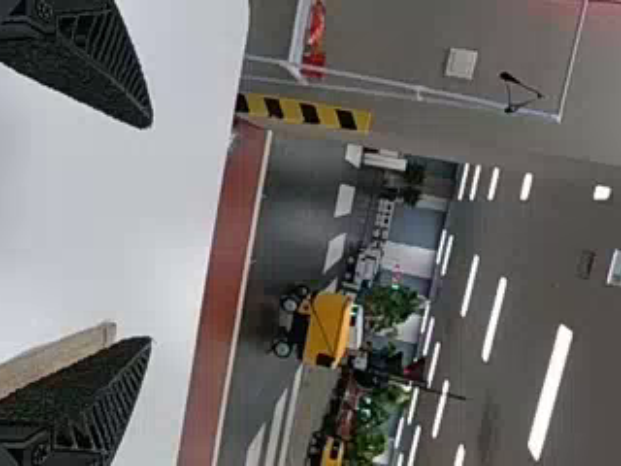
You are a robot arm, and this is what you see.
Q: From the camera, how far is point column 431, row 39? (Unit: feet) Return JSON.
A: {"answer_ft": 6.3}
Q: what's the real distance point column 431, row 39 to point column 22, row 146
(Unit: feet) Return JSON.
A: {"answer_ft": 6.6}
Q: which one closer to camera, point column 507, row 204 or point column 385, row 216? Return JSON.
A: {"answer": "point column 507, row 204"}
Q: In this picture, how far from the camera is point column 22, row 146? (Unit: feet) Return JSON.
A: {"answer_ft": 0.9}
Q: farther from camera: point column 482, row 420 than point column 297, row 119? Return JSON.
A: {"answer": true}
